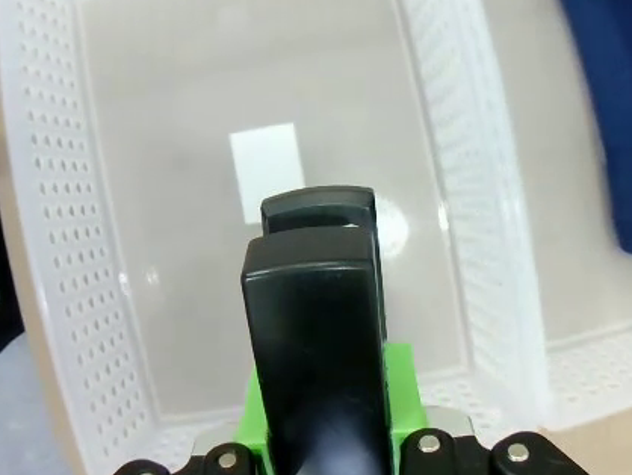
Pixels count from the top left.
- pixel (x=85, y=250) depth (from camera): 26.3 centimetres.
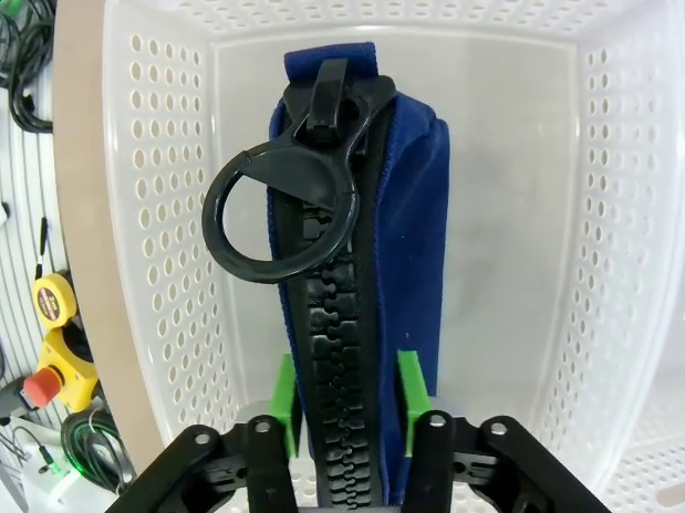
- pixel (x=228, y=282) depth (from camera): 21.8 centimetres.
